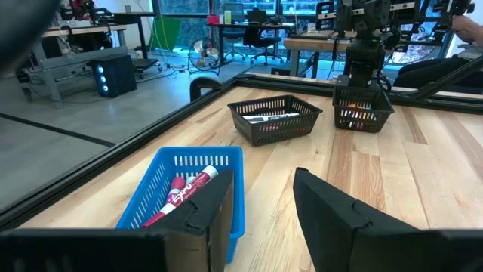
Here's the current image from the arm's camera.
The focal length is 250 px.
Does the pink marker seen at (178, 182) sit on the left-hand side of the gripper in this picture?
[1] Yes [2] No
1
How much more must the gripper move forward for its fingers to be level with the pink marker seen at (178, 182)?
[1] 10.8 centimetres [2] 18.8 centimetres [3] 32.5 centimetres [4] 6.3 centimetres
2
how much distance between gripper fingers and the blue basket seen at (178, 162)
[1] 51.9 centimetres [2] 11.4 centimetres [3] 24.4 centimetres [4] 5.4 centimetres
3
